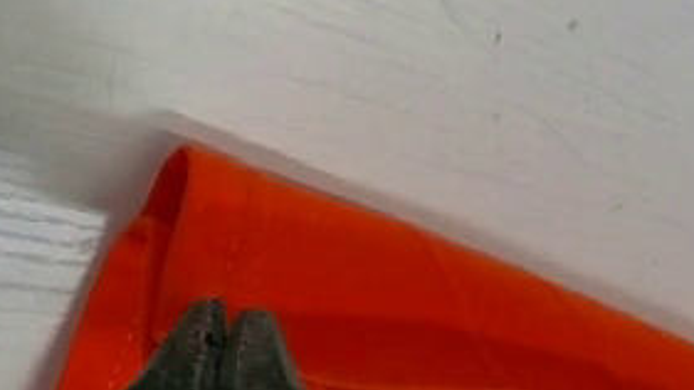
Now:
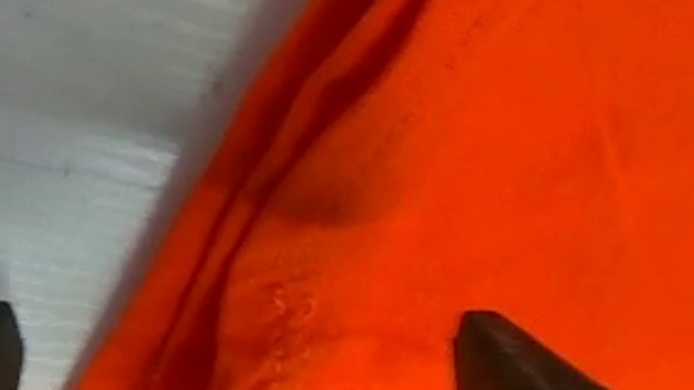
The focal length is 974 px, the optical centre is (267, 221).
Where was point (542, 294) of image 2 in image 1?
out of view
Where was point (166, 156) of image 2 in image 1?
out of view
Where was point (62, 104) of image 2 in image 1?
out of view
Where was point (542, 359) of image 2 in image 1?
on the gripper
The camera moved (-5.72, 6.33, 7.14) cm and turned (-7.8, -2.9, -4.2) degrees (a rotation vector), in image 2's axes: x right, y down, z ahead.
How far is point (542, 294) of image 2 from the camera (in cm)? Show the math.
In image 1: out of view, so can't triangulate
Depth by eye ≈ 19.7 cm
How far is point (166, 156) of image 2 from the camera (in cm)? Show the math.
In image 1: out of view, so can't triangulate
Depth by eye ≈ 15.2 cm
